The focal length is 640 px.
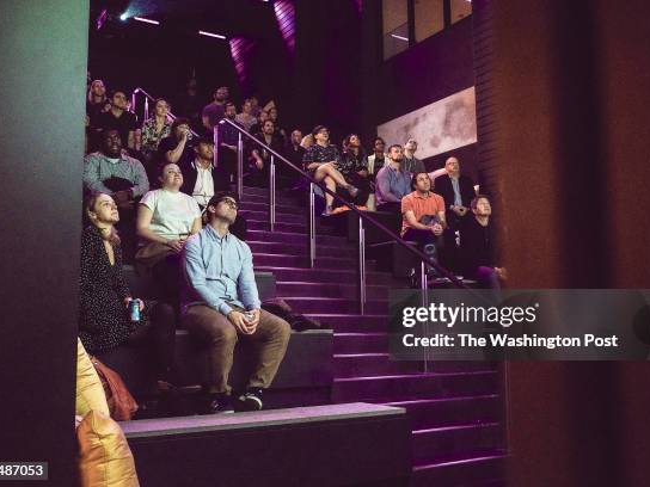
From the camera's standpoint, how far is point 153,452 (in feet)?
8.07

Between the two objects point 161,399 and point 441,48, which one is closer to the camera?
point 161,399

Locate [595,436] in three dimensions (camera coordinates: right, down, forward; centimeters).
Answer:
(24, 17, 58)

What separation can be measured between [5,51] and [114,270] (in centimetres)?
238

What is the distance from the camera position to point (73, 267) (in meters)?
1.35

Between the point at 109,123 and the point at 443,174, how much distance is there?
353cm

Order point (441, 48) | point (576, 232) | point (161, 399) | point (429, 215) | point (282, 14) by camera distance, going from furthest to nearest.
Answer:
1. point (282, 14)
2. point (441, 48)
3. point (429, 215)
4. point (161, 399)
5. point (576, 232)

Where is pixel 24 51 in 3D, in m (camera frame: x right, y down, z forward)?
(-0.60, -0.38, 1.28)

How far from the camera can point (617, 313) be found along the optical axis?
22.9 inches

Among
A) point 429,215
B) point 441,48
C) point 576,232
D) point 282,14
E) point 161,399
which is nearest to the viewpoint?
point 576,232

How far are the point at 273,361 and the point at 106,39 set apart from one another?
10.5 m

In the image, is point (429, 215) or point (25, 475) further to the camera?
point (429, 215)

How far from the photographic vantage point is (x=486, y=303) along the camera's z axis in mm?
1625

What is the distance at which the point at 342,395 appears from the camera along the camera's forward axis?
408cm

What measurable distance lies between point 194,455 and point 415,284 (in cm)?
323

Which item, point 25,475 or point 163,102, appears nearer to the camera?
point 25,475

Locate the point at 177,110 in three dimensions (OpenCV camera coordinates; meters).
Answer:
(-2.50, -2.26, 10.87)

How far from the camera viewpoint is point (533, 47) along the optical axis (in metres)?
0.64

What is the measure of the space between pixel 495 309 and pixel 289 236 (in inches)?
203

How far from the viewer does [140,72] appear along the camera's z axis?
12.5 metres

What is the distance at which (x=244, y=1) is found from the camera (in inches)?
492

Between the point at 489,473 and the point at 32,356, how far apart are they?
3.12 m

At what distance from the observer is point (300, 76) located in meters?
11.6
